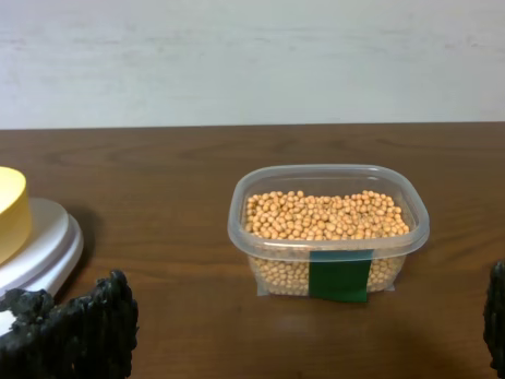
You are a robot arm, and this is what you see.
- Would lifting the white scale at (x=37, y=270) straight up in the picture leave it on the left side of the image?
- Yes.
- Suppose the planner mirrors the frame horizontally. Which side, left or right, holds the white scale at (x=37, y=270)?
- Right.
